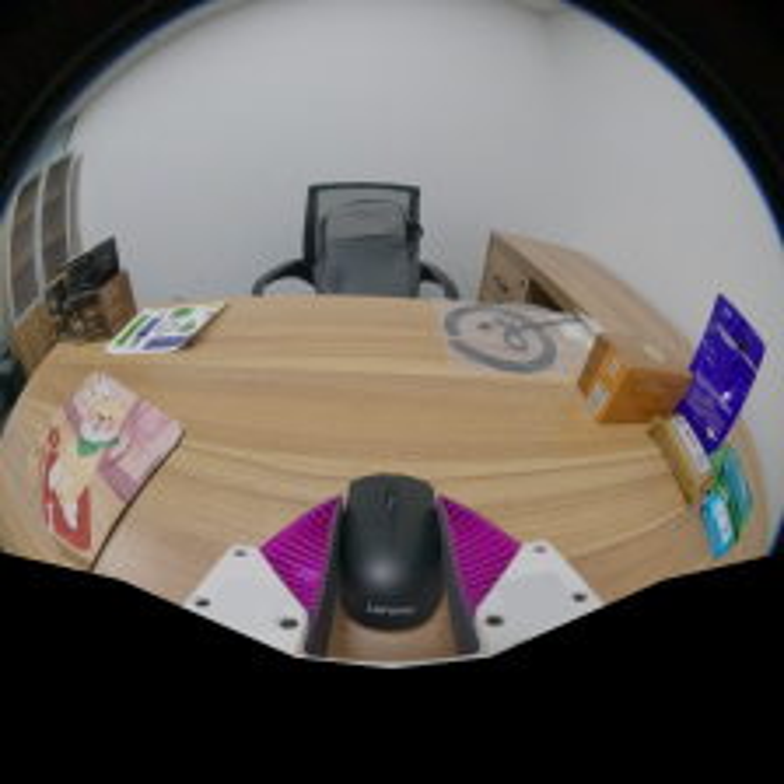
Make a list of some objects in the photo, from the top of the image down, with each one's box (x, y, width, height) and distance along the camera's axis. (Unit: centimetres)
- black mesh office chair: [252, 182, 206, 119], 90.4 cm
- wooden cabinet: [480, 234, 94, 78], 90.3 cm
- white green paper leaflet: [105, 301, 119, 53], 36.0 cm
- brown package: [578, 332, 115, 92], 23.5 cm

